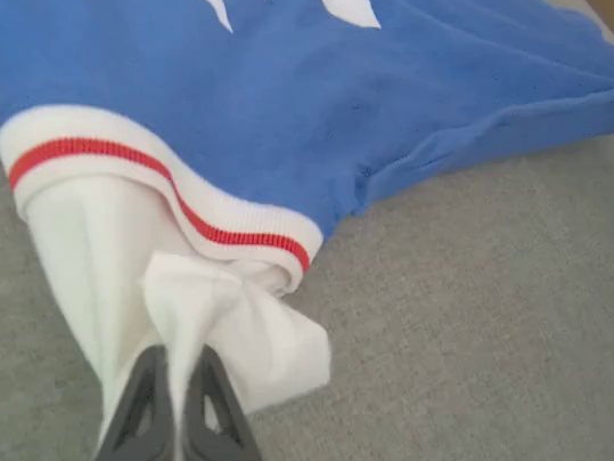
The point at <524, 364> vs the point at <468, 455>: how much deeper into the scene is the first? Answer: Looks like 1.4 in.
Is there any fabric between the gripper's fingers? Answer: Yes, white fabric.
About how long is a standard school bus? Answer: A full-size school bus is usually about 11 to 12 metres long.
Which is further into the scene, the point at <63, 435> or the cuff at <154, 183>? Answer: The cuff at <154, 183> is more distant.
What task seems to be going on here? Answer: The gripper seems to be handling clothing, perhaps to fold or straighten it.
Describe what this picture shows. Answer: A dark gripper holds white fabric next to a blue piece of clothing with a white ribbed band and a red stripe, all lying on a grey surface.
